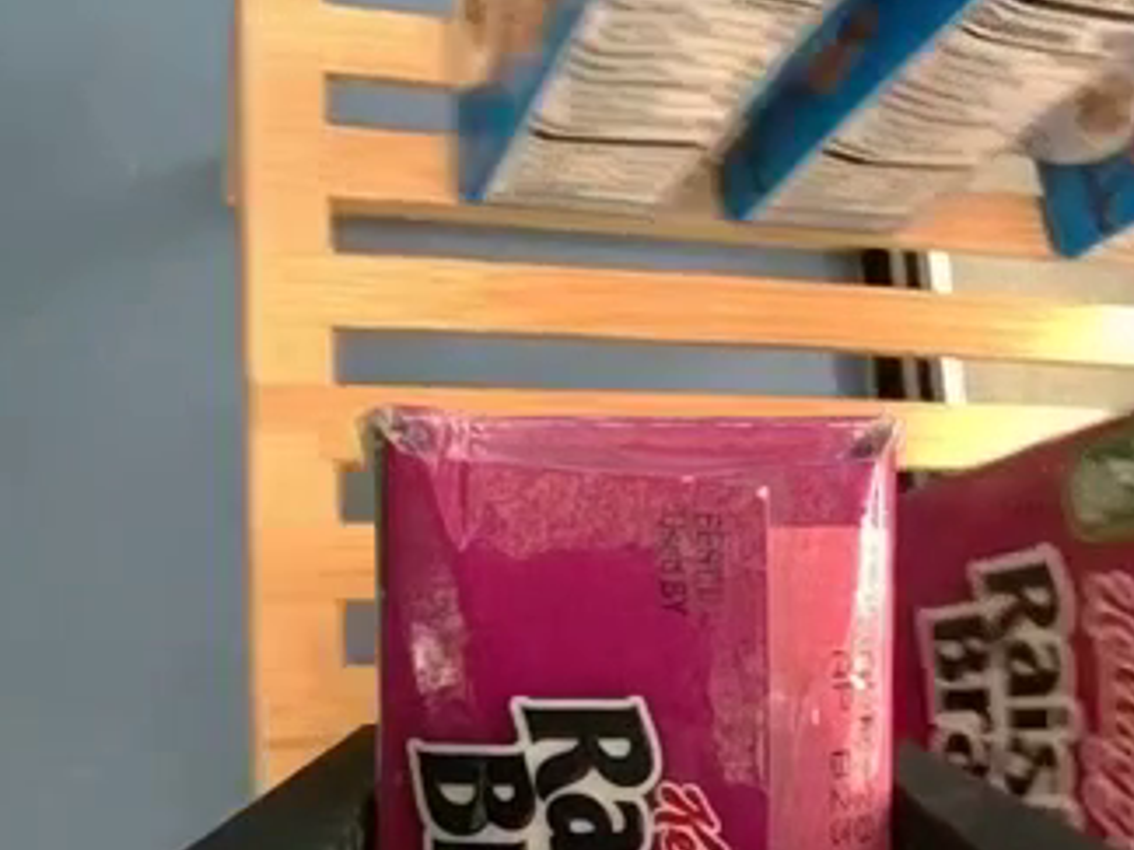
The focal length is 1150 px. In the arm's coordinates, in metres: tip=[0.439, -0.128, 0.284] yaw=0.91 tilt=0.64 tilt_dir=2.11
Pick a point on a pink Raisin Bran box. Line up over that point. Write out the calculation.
Pink Raisin Bran box: pixel (631, 561)
Where the gripper would land: (644, 788)
Error right in the picture ≈ -0.012 m
Error up in the picture ≈ 0.015 m
Picture right, in the arm's axes = (cos(yaw), sin(yaw)) = (cos(0.91), sin(0.91)) = (0.614, 0.790)
Picture up, in the arm's axes = (-sin(yaw), cos(yaw)) = (-0.790, 0.614)
Move = error right · picture right + error up · picture up = -0.012 · (0.614, 0.790) + 0.015 · (-0.790, 0.614) = (-0.019, 0.000) m
New position = tip + move = (0.439, -0.128) + (-0.019, 0.000) = (0.420, -0.128) m
Length of the move = √((-0.019)² + 0.000²) = 0.019 m
Lined up already (within 0.02 m)? 0.019 < 0.02, so yes
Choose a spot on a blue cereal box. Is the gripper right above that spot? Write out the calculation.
Blue cereal box: pixel (617, 57)
Where the gripper would land: (644, 788)
Error right in the picture ≈ 0.013 m, ignoring height (the point only appears left of the landing spot because of the viewpoint)
Error up in the picture ≈ 0.117 m
Picture right, in the arm's axes = (cos(yaw), sin(yaw)) = (cos(0.91), sin(0.91)) = (0.614, 0.790)
Picture up, in the arm's axes = (-sin(yaw), cos(yaw)) = (-0.790, 0.614)
Move = error right · picture right + error up · picture up = 0.013 · (0.614, 0.790) + 0.117 · (-0.790, 0.614) = (-0.084, 0.082) m
New position = tip + move = (0.439, -0.128) + (-0.084, 0.082) = (0.355, -0.046) m
Length of the move = √((-0.084)² + 0.082²) = 0.117 m
Lined up (within 0.02 m)? 0.117 ≥ 0.02, so no
